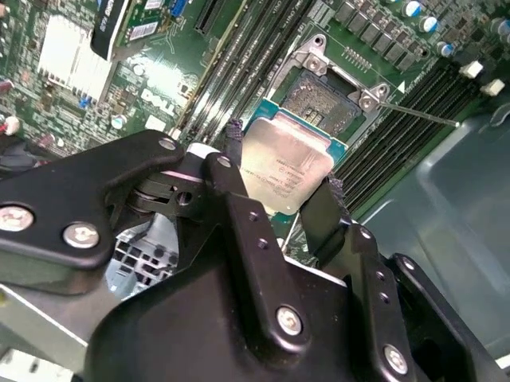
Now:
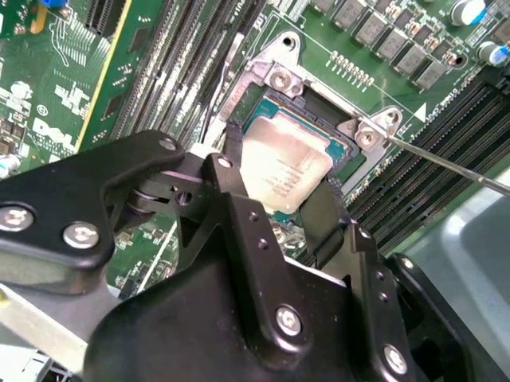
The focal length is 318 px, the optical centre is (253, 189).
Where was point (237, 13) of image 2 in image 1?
[287, 21]
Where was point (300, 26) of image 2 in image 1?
[326, 31]
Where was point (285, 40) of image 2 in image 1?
[317, 39]
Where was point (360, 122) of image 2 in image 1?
[362, 92]
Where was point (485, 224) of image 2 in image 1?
[444, 162]
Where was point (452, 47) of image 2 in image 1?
[419, 45]
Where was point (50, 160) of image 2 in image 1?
[149, 119]
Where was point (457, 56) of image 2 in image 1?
[423, 50]
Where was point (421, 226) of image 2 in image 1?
[403, 167]
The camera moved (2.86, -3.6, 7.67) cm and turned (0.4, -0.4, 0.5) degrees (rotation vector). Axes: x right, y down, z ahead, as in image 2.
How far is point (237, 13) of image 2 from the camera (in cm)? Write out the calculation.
Match in image 1: (287, 21)
Lens distortion: small
Corrected for the turn = (287, 21) rotated by (-0.4, 0.4, -0.5) degrees = (288, 23)
Parallax in x = 288 − 237 = 51 px
Pixels from centre = 288 − 253 = 35 px
Depth = (focal length × move right − pixels from centre × move ahead) / parallax = (318 × 2.86 − 35 × 7.67) / 51 = (909.48 − 268.45) / 51 = 641.03 / 51 = 12.6 cm
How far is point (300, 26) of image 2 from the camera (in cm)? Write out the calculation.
Match in image 1: (326, 31)
Lens distortion: small
Corrected for the turn = (326, 31) rotated by (-0.4, 0.4, -0.5) degrees = (327, 33)
Parallax in x = 327 − 300 = 27 px
Pixels from centre = 327 − 253 = 74 px
Depth = (focal length × move right − pixels from centre × move ahead) / parallax = (318 × 2.86 − 74 × 7.67) / 27 = (909.48 − 567.58) / 27 = 341.9 / 27 = 12.7 cm
